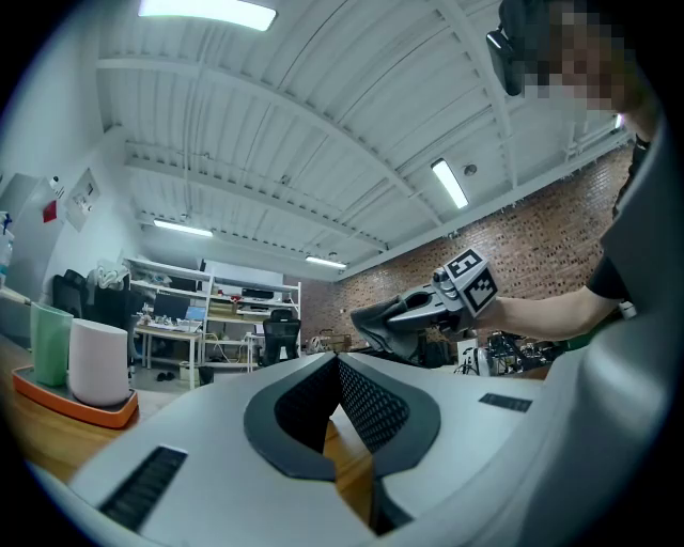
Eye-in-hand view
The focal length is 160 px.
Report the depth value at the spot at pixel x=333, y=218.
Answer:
about 3.11 m
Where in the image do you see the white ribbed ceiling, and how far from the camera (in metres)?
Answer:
x=320, y=140, 1.61 m
